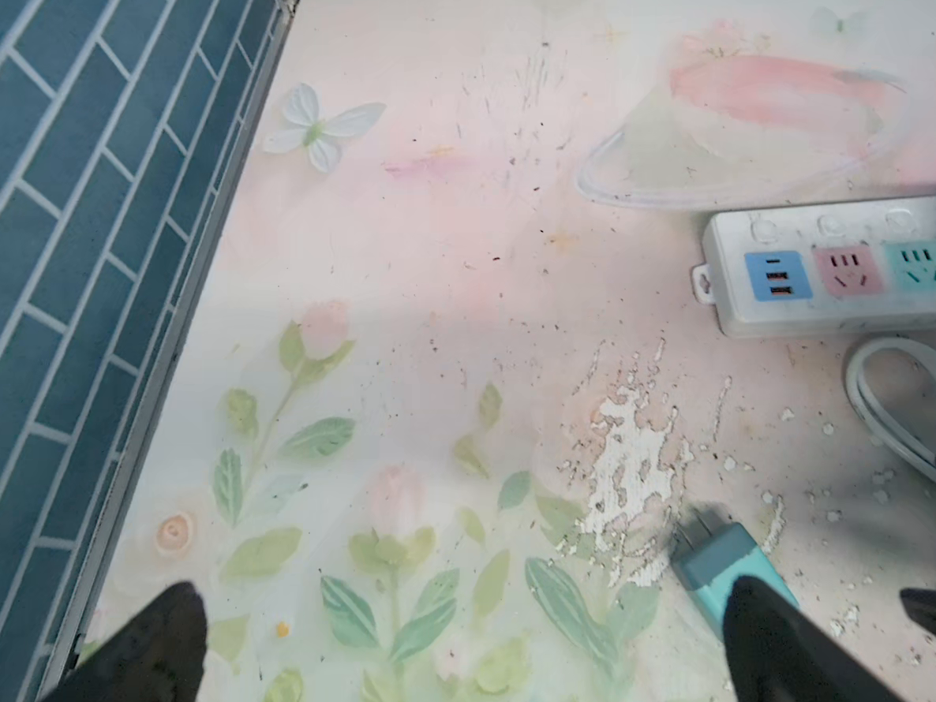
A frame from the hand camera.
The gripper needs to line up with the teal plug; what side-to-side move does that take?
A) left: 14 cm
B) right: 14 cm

B

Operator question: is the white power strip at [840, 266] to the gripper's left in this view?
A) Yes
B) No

B

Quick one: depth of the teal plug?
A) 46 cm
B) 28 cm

B

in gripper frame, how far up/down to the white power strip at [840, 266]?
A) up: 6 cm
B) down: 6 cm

B

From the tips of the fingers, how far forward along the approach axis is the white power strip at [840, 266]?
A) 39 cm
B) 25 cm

B

